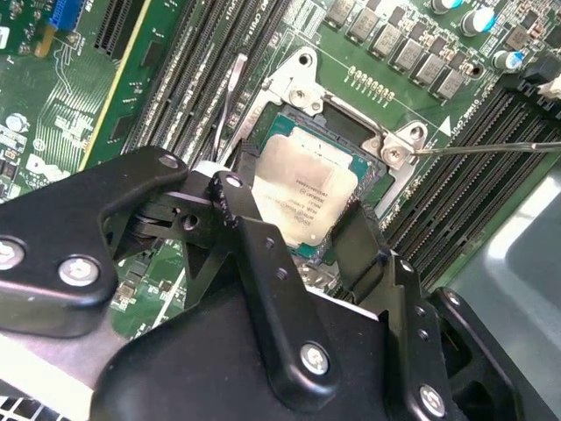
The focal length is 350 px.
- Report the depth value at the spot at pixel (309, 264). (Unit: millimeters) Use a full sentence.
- The spot at pixel (309, 264) is at a depth of 169 mm.
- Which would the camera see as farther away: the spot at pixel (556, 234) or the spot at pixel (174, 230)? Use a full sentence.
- For the spot at pixel (556, 234) versus the spot at pixel (174, 230), the deeper object is the spot at pixel (556, 234).
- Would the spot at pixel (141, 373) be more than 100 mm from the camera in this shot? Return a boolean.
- False
